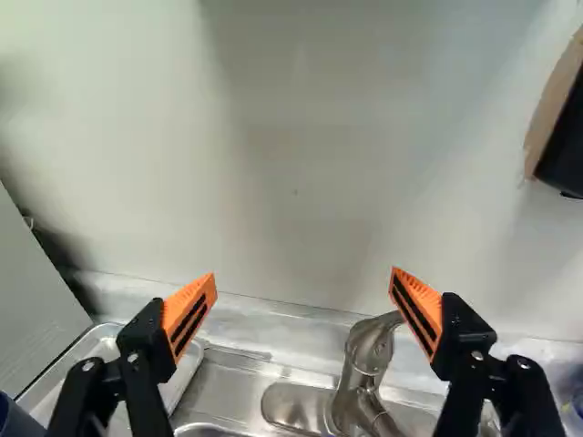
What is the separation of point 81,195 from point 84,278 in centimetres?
19.2

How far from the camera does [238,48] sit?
0.680 ft

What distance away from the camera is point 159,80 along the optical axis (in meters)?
0.23

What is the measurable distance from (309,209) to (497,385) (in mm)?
221

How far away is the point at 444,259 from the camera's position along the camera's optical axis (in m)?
0.28

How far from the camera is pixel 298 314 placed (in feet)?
1.18

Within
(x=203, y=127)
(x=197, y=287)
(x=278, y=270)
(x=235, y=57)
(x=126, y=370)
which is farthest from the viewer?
(x=278, y=270)

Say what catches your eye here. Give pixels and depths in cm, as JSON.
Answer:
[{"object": "wall", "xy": [292, 165], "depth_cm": 25.5}, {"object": "tray", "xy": [102, 343], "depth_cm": 40.5}]

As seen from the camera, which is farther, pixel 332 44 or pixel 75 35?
pixel 75 35

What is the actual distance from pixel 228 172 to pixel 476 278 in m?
0.35

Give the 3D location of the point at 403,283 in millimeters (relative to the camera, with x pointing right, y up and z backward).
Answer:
(73, -40, -153)

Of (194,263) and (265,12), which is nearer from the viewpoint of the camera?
(265,12)

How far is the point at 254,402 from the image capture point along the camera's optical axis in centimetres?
32.9

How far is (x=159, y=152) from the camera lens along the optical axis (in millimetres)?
278

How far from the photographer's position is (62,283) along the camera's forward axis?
0.35 m

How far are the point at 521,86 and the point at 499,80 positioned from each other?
21 mm

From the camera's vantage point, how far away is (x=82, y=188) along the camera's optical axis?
0.33 m

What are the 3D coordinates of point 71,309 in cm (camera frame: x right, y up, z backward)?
(-39.1, -14.0, -36.2)
